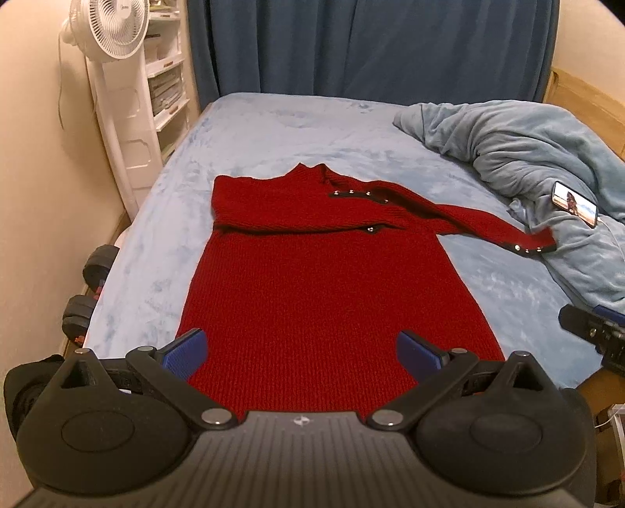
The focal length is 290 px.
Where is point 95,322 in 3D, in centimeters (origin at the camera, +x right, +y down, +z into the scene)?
(-35.8, 10.5, 39.5)

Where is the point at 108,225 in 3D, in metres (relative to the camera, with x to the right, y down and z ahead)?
(-0.855, -0.158, 1.049)

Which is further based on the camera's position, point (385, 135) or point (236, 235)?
point (385, 135)

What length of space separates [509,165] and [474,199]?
16.9cm

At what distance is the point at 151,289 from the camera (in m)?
0.45

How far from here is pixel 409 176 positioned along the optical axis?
793mm

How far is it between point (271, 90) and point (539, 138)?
48.68 inches

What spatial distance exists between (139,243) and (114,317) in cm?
18.5

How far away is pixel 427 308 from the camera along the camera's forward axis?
1.503 feet

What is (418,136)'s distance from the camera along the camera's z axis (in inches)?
40.61

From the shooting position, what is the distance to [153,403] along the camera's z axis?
0.197 ft

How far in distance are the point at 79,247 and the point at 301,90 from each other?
1264 mm

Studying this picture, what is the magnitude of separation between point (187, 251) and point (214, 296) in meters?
0.14

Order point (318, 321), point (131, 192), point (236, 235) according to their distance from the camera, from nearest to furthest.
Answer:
point (318, 321), point (236, 235), point (131, 192)

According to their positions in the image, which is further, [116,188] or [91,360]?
[116,188]

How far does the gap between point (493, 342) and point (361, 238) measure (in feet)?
1.06

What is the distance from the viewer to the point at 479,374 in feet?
0.27

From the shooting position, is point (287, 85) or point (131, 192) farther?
point (287, 85)

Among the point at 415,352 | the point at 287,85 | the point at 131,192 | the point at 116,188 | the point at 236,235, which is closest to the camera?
the point at 415,352

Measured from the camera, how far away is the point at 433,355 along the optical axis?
10.2 cm

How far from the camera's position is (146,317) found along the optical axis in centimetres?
41.1

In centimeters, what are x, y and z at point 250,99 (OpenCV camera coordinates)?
(-26.0, -77.0, 121.8)

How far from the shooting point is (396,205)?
2.087 ft
